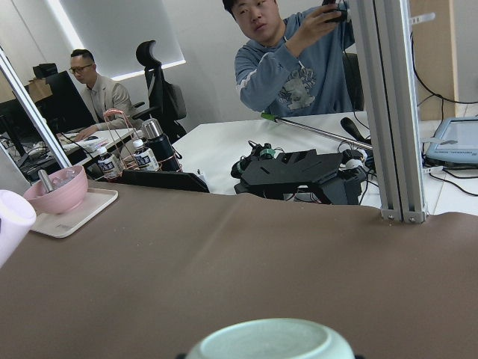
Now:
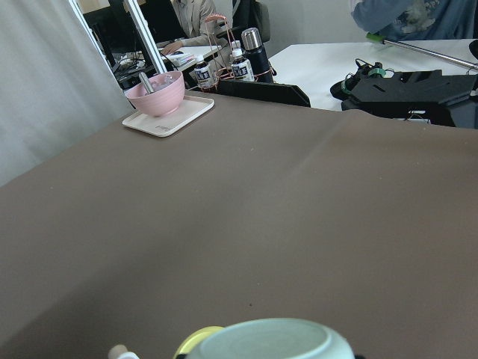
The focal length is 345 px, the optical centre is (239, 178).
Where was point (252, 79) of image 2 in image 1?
[156, 166]
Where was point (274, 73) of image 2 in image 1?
[179, 157]
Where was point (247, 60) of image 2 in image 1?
[149, 149]
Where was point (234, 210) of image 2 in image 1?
[128, 318]
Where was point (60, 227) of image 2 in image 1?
out of view
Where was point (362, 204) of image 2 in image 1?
[249, 295]
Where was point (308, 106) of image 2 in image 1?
[206, 191]
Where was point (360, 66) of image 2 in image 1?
[253, 147]
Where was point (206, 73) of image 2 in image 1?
[110, 164]
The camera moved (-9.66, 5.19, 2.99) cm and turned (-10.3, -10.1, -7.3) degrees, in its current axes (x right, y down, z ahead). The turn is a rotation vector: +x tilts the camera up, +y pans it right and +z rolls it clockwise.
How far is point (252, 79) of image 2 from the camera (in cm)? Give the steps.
Same point in image 1: (156, 166)
Lens distortion: small
Corrected for the turn = (156, 166) rotated by (10.3, 10.1, 7.3) degrees = (223, 97)
Parallax in x = 223 - 252 = -29 px
Pixels from centre = 223 - 239 = -16 px
Depth = (focal length * move right - pixels from centre * move ahead) / parallax = (345 * (-9.66) - (-16) * 2.99) / (-29) = (-3332.7 - (-47.84)) / (-29) = -3284.86 / (-29) = 113.3 cm
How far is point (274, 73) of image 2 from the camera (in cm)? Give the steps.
Same point in image 1: (179, 157)
Lens distortion: small
Corrected for the turn = (179, 157) rotated by (10.3, 10.1, 7.3) degrees = (247, 90)
Parallax in x = 247 - 274 = -27 px
Pixels from centre = 247 - 239 = 8 px
Depth = (focal length * move right - pixels from centre * move ahead) / parallax = (345 * (-9.66) - 8 * 2.99) / (-27) = (-3332.7 - 23.92) / (-27) = -3356.62 / (-27) = 124.3 cm
